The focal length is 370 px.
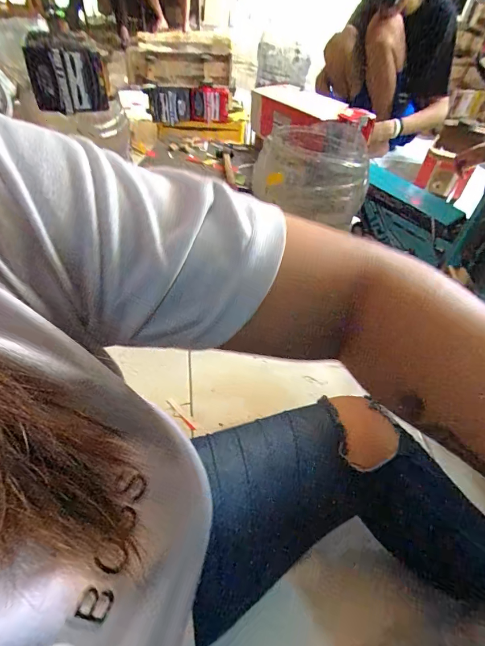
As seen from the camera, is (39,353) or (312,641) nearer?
(39,353)

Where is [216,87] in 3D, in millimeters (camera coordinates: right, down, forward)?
(-90, -824, 1278)

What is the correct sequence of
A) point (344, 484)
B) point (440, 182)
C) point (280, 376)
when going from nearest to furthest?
point (344, 484) < point (280, 376) < point (440, 182)

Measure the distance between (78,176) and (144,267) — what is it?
46mm

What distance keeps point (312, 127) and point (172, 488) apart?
784 mm

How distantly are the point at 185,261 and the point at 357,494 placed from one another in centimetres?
38.2

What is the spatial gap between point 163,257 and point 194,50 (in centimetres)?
139.1

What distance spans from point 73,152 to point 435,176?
4.658ft

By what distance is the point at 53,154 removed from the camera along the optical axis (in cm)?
15.3

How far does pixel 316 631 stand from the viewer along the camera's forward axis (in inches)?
18.17

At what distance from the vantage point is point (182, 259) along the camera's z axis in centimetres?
17.2

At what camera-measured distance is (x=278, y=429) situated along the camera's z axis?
0.459m

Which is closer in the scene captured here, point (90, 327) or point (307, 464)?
point (90, 327)

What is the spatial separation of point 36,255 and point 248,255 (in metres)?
0.092

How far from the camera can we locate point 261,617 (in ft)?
1.546

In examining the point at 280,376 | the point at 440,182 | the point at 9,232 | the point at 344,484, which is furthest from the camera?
the point at 440,182

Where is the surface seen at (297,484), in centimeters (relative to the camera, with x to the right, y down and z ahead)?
(6.4, 18.9, 42.9)

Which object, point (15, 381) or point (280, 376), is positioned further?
point (280, 376)

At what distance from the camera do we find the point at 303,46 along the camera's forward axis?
1.526 meters

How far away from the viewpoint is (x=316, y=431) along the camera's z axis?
448 millimetres

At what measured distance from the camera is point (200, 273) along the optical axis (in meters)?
0.175

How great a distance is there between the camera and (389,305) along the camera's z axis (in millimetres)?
204

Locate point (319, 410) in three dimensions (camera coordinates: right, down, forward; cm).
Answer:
(9.9, 11.3, 47.5)
